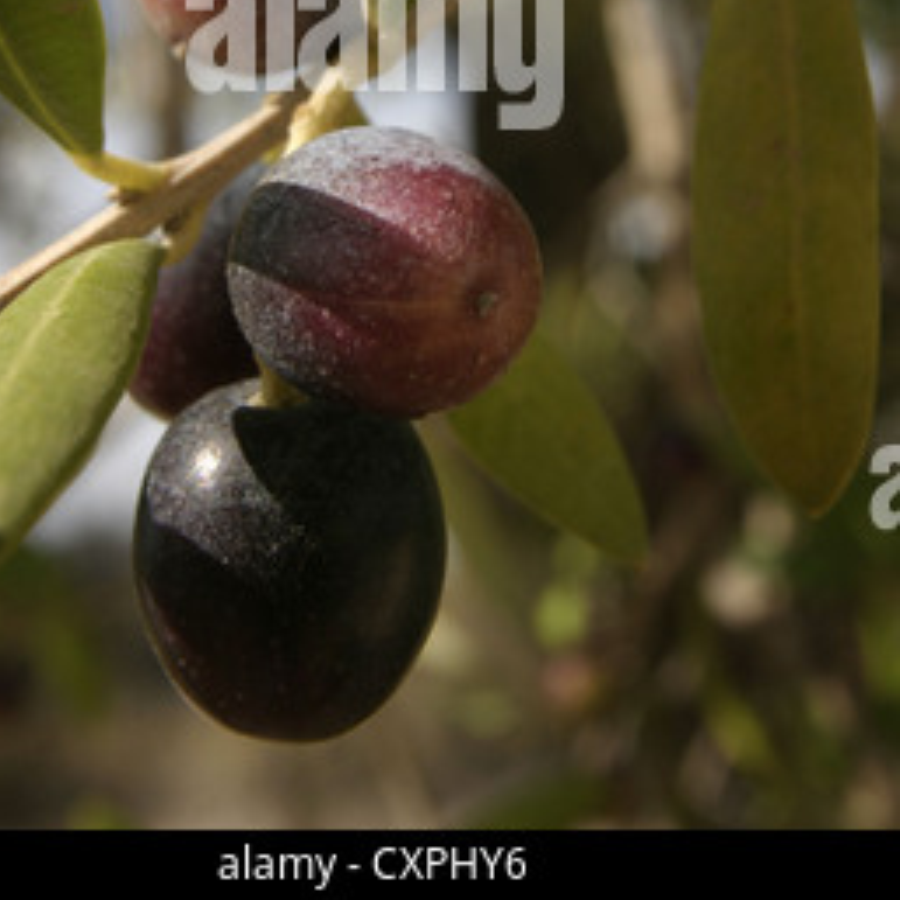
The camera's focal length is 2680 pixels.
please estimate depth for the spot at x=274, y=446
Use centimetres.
The spot at x=274, y=446 has a depth from the camera of 15.1 cm.
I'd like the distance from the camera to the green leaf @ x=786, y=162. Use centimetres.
Seen from the camera, the green leaf @ x=786, y=162 lies at a depth of 17.0 cm.
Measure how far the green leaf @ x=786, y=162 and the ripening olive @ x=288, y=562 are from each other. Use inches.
A string stretched from the green leaf @ x=786, y=162 to the ripening olive @ x=288, y=562 would measure 1.7 in.
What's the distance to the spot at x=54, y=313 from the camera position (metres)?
The distance from the camera to the spot at x=54, y=313 is 0.140 m.
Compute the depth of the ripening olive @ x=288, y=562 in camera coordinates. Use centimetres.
The ripening olive @ x=288, y=562 has a depth from the camera of 14.9 cm.
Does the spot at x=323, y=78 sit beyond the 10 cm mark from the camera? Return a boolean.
True
